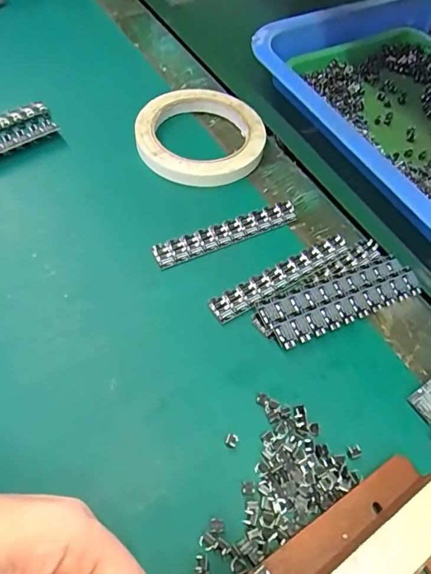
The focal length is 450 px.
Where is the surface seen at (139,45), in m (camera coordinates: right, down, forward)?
(-0.077, -0.243, 0.454)

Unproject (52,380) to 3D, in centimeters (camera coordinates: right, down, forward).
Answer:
(-9.3, 5.4, 26.0)

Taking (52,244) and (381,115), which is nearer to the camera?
(52,244)

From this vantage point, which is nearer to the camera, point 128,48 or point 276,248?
point 276,248

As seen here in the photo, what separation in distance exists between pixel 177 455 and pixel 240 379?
0.183 ft

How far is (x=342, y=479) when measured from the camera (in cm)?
23.6

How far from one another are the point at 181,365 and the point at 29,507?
0.374 ft

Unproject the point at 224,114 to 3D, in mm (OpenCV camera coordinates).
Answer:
(8, -151, 394)

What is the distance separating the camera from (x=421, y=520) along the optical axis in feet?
0.64

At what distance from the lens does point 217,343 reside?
0.28m

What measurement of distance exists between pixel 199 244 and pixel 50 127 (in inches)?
6.24

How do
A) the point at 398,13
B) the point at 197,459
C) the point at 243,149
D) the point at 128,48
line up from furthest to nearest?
the point at 128,48 > the point at 398,13 > the point at 243,149 > the point at 197,459

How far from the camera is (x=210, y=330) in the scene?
11.15 inches

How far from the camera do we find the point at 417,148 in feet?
1.26

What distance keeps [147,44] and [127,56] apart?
0.423 feet

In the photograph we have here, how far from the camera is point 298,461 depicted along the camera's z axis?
239 millimetres

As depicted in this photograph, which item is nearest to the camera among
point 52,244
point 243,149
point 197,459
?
point 197,459

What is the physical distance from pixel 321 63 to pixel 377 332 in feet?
0.92

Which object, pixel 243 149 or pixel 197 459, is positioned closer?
pixel 197 459

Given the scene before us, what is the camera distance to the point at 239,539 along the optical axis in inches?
8.58

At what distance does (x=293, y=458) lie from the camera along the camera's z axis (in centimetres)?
23.9

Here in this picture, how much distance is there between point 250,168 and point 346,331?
0.15 metres

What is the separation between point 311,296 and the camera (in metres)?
0.29
